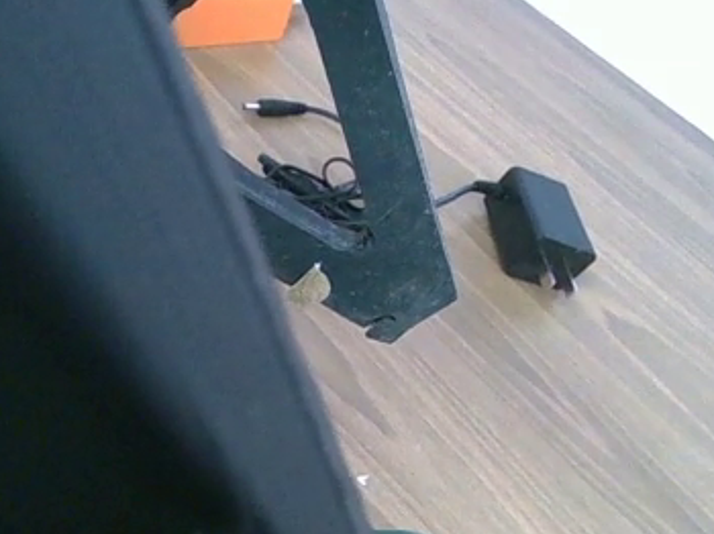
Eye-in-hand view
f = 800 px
**distance from camera to the spot at pixel <437, 426>?
1. 30.7 cm
2. 16.2 cm
3. 8.5 cm**
1

**Give the depth of the spot at pixel <372, 194> relative to the camera.
1. 29.9 cm
2. 47.0 cm
3. 19.0 cm
4. 12.1 cm**
4

**Check which of the spot at pixel <325, 178> and the spot at pixel <453, 139> is farther from the camera.
1. the spot at pixel <453, 139>
2. the spot at pixel <325, 178>**
1

**The spot at pixel <390, 520> is how far from the spot at pixel <437, 426>?
1. 4.8 cm
2. 3.0 cm**
1

**Which is nearer to the camera, would you say: the spot at pixel <619, 433> or the spot at pixel <390, 520>?
1. the spot at pixel <619, 433>
2. the spot at pixel <390, 520>**
2

